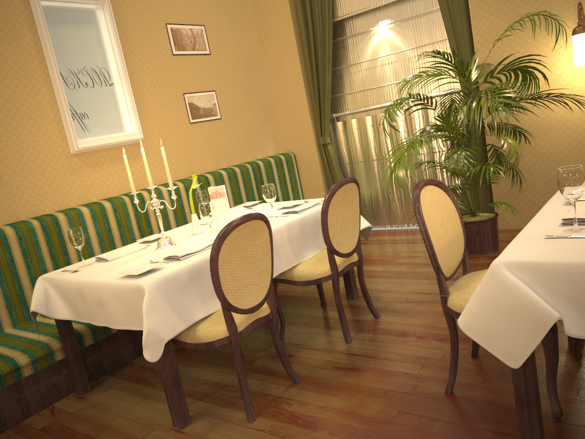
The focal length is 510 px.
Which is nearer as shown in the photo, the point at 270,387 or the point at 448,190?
the point at 448,190

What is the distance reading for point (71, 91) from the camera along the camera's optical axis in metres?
4.08

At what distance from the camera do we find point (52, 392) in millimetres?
2973

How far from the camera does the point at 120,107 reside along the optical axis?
4.42 metres

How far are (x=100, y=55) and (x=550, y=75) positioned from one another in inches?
148

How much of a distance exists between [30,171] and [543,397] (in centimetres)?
356

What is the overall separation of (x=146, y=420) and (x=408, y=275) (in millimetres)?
2247

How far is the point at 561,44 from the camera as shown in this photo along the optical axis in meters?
4.07

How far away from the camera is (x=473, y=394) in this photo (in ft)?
7.37

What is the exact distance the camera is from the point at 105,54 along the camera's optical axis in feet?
14.2

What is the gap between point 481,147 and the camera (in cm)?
469

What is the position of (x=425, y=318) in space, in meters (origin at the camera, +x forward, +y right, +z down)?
(3.14, 0.83, 0.61)

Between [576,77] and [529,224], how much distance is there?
277 cm

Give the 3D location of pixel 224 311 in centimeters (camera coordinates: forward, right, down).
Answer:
(231, -31, 42)

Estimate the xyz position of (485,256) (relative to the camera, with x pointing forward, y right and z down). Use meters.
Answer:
(4.05, 1.54, 0.30)

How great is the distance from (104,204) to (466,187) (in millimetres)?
2861

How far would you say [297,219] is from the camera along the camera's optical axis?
3.15 metres

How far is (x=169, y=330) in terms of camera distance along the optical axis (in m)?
2.25

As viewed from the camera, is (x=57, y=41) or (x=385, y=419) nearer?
(x=385, y=419)

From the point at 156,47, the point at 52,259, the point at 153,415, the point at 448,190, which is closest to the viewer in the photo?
the point at 448,190

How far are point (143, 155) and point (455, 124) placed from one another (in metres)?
2.41

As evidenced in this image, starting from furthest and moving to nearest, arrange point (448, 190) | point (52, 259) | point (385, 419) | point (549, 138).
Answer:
point (549, 138) > point (52, 259) > point (448, 190) > point (385, 419)
